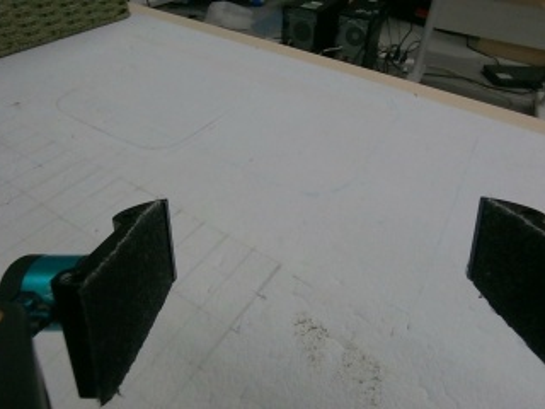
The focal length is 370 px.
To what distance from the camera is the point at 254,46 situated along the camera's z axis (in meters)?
0.456

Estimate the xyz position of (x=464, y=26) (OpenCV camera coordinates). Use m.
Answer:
(0.831, -0.772, 1.571)

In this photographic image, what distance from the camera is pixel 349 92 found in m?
0.374

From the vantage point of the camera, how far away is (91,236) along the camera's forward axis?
0.748ft

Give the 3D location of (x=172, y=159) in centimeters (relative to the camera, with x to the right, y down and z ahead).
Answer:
(-7.6, -3.5, 28.6)

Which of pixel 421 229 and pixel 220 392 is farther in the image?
pixel 421 229

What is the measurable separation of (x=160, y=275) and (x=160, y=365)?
99 millimetres

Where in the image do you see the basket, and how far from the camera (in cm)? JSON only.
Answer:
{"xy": [16, 26], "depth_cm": 40.6}

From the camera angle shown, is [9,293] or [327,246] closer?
[9,293]

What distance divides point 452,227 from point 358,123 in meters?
0.134

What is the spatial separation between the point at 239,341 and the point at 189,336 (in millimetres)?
25

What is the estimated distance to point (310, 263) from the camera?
0.714 feet

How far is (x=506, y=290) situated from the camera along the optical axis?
0.085 metres

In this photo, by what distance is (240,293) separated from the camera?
20.1cm

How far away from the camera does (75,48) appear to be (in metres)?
0.434

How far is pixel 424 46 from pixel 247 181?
171.6cm

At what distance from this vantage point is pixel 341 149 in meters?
0.303

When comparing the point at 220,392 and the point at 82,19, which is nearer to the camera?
the point at 220,392
